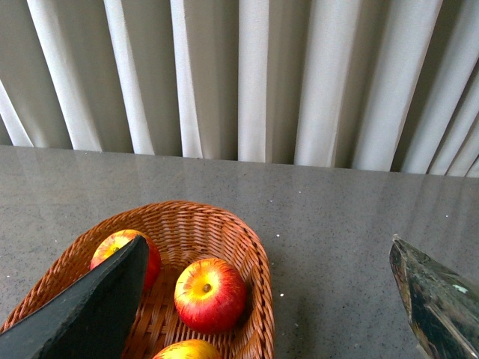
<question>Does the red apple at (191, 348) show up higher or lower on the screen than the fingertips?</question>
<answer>Lower.</answer>
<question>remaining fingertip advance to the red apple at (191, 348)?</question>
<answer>Approx. 5.6 cm.</answer>
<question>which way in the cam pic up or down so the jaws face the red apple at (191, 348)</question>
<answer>Down.</answer>
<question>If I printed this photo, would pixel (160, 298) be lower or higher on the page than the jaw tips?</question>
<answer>Lower.</answer>
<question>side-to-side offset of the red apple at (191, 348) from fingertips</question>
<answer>Left by 4.5 cm.</answer>
